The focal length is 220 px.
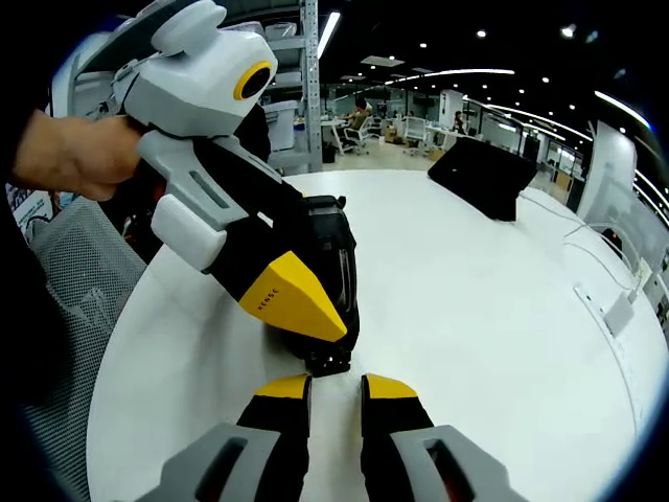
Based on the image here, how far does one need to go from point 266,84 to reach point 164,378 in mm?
219

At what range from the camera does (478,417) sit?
0.099m

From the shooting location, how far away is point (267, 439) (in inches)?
1.94

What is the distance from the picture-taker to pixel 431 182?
44.7 centimetres

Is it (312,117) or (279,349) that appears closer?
(279,349)

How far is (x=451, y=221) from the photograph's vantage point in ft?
0.983

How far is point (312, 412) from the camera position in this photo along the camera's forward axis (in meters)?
0.116

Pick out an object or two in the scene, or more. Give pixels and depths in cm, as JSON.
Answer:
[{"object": "tape measure", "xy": [335, 256], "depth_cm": 11.5}]

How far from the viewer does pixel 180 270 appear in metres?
0.227

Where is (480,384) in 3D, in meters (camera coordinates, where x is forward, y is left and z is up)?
(0.119, -0.104, -0.086)

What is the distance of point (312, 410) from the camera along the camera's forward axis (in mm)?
116

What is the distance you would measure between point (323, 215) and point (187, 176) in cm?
7.3

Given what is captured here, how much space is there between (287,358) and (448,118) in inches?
247.16

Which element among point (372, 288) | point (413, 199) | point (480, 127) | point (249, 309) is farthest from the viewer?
point (480, 127)

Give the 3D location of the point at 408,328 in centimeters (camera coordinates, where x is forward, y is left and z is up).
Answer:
(16.3, -5.6, -5.0)

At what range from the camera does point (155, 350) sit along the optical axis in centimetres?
13.9

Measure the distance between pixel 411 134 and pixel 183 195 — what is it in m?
5.107

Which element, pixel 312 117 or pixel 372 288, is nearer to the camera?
pixel 372 288
